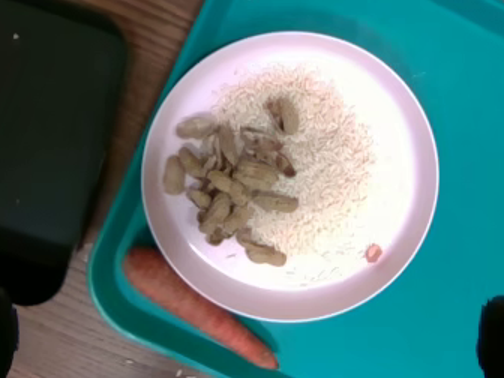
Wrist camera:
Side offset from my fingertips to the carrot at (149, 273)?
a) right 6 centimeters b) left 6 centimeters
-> b)
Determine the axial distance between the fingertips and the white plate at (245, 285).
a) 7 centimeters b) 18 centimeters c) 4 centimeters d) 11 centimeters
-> b)
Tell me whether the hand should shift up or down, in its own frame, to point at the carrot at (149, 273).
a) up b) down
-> b)
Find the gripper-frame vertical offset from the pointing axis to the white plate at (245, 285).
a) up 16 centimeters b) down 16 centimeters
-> b)
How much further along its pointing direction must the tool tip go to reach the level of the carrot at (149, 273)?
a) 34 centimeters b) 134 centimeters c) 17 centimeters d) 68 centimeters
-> c)
